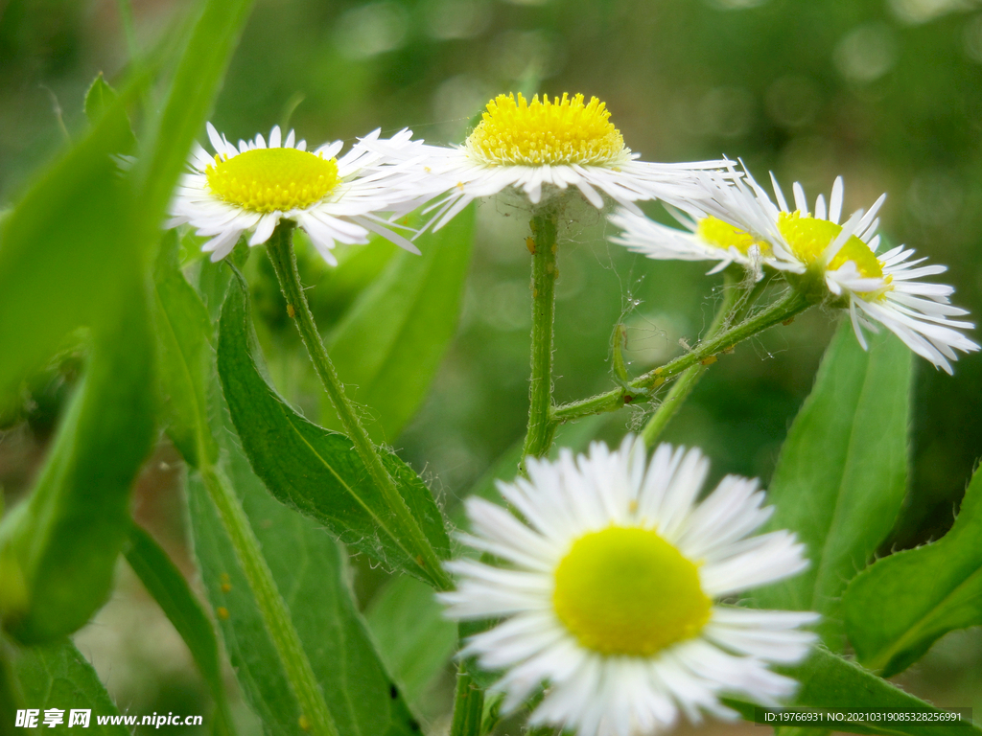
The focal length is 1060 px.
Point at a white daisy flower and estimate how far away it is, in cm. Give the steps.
Location: (549, 158)
Opposite edges: (370, 147), (727, 164)
Size in the image = √((727 - 370)² + (164 - 147)²) = 357 px
Real size ≈ 2.0 cm
Depth = focal length · real size / size in the image = 1060 · 2.0 / 357 = 5.9 cm
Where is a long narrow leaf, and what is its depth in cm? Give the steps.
Location: (318, 456)
Opposite edges: (218, 338), (433, 583)
Size in the image = √((433 - 218)² + (583 - 338)²) = 326 px
Real size ≈ 1.6 cm
Depth = focal length · real size / size in the image = 1060 · 1.6 / 326 = 5.2 cm
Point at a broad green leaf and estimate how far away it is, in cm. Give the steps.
Location: (844, 473)
Opposite edges: (823, 638), (876, 334)
Size in the image = √((876 - 823)² + (638 - 334)²) = 309 px
Real size ≈ 2.1 cm
Depth = focal length · real size / size in the image = 1060 · 2.1 / 309 = 7.2 cm
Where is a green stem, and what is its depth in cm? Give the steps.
Location: (342, 402)
Opposite edges: (269, 241), (440, 587)
Size in the image = √((440 - 269)² + (587 - 241)²) = 386 px
Real size ≈ 1.9 cm
Depth = focal length · real size / size in the image = 1060 · 1.9 / 386 = 5.2 cm
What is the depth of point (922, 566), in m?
0.061
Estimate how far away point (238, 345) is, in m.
0.051
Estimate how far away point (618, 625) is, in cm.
4.4
